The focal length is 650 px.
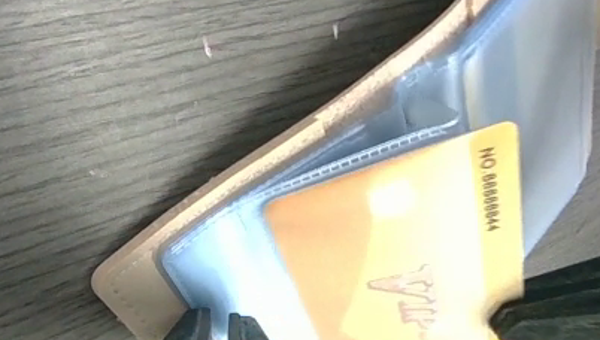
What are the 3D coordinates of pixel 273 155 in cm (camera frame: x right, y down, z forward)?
(-0.6, -0.3, 14.1)

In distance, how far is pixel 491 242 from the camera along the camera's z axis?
0.512 feet

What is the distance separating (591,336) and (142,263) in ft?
0.37

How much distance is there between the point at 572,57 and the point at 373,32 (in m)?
0.06

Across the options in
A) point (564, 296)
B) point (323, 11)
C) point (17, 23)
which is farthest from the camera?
point (564, 296)

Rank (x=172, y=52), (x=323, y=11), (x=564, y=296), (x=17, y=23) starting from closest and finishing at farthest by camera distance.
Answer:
(x=17, y=23), (x=172, y=52), (x=323, y=11), (x=564, y=296)

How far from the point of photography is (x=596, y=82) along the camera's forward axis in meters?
0.24

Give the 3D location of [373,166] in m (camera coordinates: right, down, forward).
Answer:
(0.015, 0.000, 0.140)

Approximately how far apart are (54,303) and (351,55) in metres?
0.09

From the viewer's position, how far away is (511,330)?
0.17 metres

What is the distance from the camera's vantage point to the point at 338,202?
5.60 inches

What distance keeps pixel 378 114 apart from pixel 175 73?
0.05 metres

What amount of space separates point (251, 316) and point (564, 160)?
0.368ft

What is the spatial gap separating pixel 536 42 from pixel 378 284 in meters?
0.07

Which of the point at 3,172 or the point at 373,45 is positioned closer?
the point at 3,172

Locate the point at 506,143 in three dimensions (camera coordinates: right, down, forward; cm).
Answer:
(4.2, -0.5, 14.1)

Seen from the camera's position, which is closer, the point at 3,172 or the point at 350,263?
the point at 3,172

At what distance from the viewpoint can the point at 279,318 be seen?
15.7cm

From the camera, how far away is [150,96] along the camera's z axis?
0.12m

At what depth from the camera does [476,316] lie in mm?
171

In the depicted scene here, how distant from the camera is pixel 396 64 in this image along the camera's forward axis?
0.15 meters

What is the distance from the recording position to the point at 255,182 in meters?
0.14

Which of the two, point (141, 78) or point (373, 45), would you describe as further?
point (373, 45)
